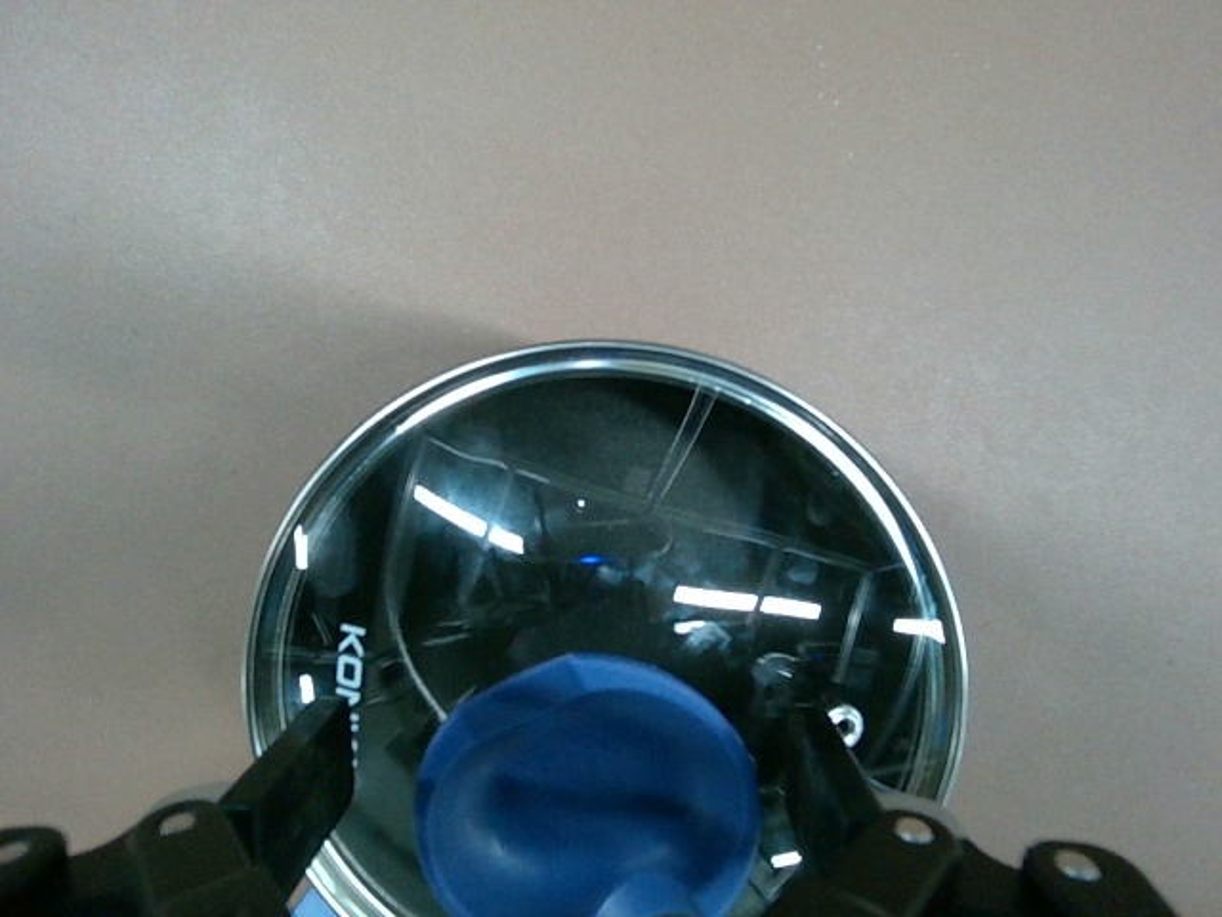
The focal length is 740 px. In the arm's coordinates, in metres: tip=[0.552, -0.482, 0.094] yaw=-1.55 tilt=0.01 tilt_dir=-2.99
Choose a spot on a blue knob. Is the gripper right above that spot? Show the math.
Blue knob: pixel (583, 812)
Where the gripper would land: (570, 746)
Gap right in the image ≈ 0.004 m
Gap up in the image ≈ 0.002 m
Image right, in the arm's axes = (cos(yaw), sin(yaw)) = (cos(-1.55), sin(-1.55)) = (0.021, -1.000)
Image up, in the arm's axes = (-sin(yaw), cos(yaw)) = (1.000, 0.021)
Move = gap right × image right + gap up × image up = 0.004 × (0.021, -1.000) + 0.002 × (1.000, 0.021) = (0.002, -0.004) m
Target = tip + move = (0.552, -0.482) + (0.002, -0.004) = (0.554, -0.486) m
Distance to move = √(0.002² + (-0.004)²) = 0.004 m
Lined up (within 0.02 m)? 0.004 < 0.02, so yes
